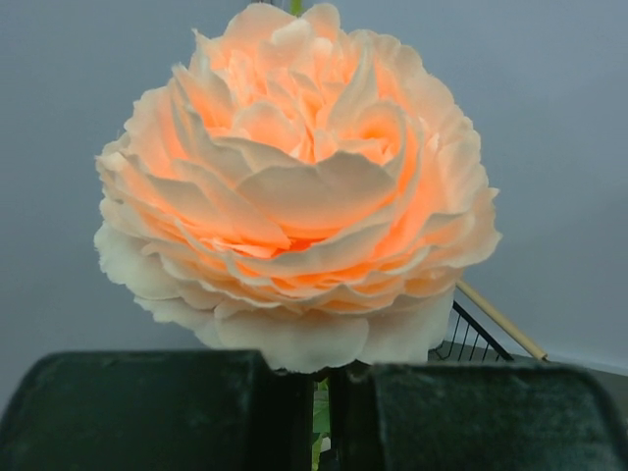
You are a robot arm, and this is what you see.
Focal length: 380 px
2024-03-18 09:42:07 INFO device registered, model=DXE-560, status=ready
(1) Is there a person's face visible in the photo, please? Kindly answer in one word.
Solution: No
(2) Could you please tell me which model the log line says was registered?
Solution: DXE-560
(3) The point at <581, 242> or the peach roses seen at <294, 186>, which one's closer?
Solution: The peach roses seen at <294, 186>
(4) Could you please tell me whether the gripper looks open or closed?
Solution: Nearly closed, with a narrow gap
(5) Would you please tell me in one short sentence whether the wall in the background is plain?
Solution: Yes, the wall in the background is plain.
